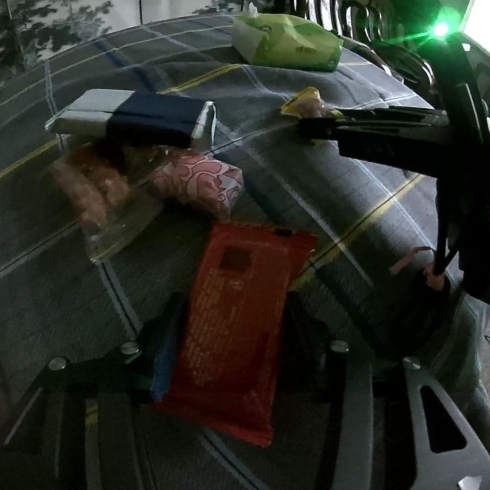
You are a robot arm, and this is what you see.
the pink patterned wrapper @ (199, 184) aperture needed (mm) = 32
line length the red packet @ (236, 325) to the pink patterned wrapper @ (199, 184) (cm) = 8
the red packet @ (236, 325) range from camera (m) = 0.11
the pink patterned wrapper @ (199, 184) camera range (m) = 0.14
